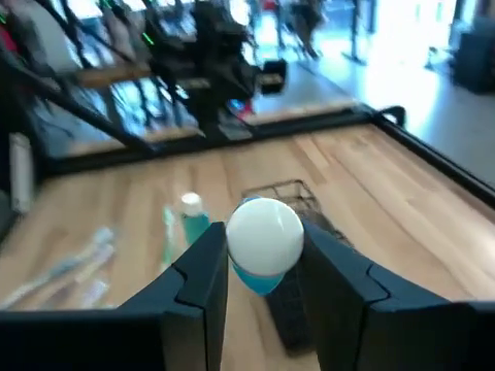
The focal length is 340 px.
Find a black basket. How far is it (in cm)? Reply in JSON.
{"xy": [291, 191], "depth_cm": 56.2}
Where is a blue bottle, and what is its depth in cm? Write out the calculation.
Pixel: (194, 215)
Edges: (182, 220), (208, 215)
Apparent size = √((208 - 182)² + (220 - 215)²) = 26 px
Physical size ≈ 3.2 cm
Distance = focal length · physical size / apparent size = 340 · 3.2 / 26 = 41.8 cm
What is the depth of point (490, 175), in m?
1.802
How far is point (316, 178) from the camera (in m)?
0.583
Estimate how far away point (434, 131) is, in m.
2.283
